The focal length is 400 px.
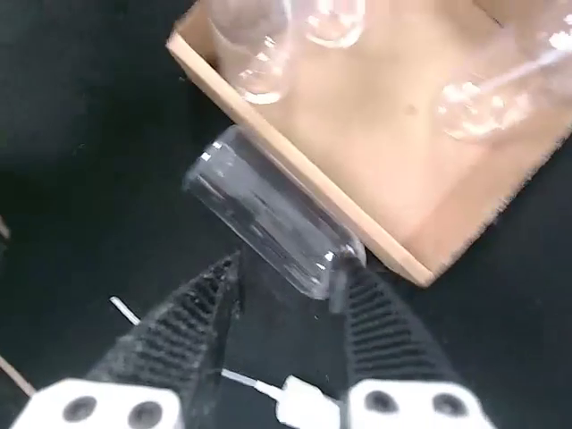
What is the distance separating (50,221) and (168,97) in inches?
3.61

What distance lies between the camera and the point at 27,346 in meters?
0.220

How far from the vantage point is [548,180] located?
9.12 inches

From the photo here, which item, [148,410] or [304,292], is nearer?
[148,410]

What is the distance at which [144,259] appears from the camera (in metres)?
0.222

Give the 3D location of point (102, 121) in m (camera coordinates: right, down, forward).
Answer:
(-0.096, -0.047, 0.219)

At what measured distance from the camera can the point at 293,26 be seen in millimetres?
221

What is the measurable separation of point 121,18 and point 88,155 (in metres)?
0.075

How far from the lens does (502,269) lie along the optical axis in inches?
9.06

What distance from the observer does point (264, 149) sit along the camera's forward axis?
0.210 metres

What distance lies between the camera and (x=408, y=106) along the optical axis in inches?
9.01

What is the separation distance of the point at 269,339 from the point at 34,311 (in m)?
0.128

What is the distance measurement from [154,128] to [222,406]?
0.157 meters

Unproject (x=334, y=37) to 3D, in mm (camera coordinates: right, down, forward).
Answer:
(29, -94, 223)

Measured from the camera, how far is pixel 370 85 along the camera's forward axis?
0.745 ft

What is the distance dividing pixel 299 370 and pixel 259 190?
4.03 inches

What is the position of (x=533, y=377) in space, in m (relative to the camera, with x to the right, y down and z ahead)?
(0.145, 0.096, 0.233)

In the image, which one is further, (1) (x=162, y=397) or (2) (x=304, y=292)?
(2) (x=304, y=292)

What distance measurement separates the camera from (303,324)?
22.6 cm

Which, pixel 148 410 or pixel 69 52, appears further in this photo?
pixel 69 52

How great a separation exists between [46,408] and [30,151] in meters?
0.184
